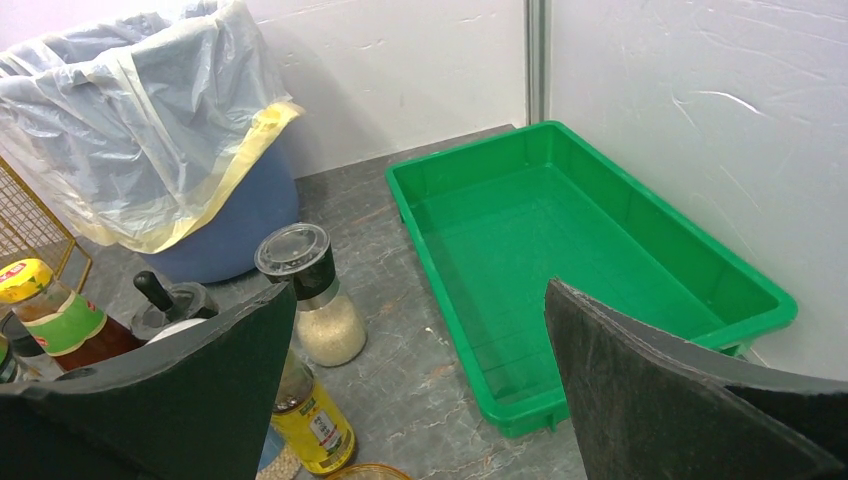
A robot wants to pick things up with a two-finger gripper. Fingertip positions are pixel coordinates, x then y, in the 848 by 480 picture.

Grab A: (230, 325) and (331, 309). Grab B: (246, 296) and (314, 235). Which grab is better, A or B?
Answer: B

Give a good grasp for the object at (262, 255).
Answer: [[257, 294], [348, 251]]

